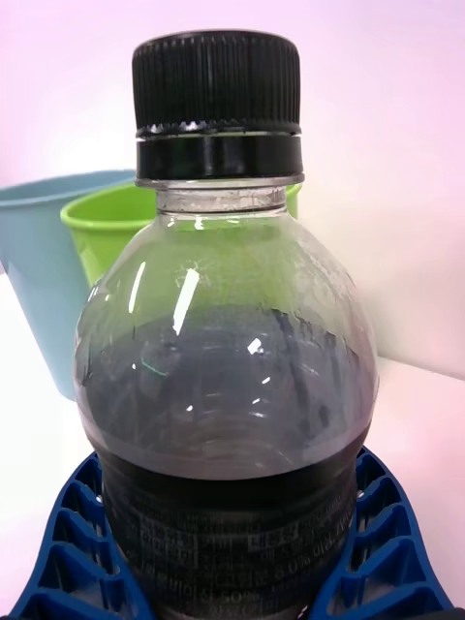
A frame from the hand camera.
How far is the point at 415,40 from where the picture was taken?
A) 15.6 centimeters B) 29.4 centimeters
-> B
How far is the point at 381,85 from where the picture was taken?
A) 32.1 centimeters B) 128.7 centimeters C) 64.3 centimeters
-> A
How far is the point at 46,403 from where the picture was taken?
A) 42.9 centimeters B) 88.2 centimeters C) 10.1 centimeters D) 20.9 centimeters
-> A
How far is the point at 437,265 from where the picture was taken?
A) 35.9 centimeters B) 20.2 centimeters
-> A
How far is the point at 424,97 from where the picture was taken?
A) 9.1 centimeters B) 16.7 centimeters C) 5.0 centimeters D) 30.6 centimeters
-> D
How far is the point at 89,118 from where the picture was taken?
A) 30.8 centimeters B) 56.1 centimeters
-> B
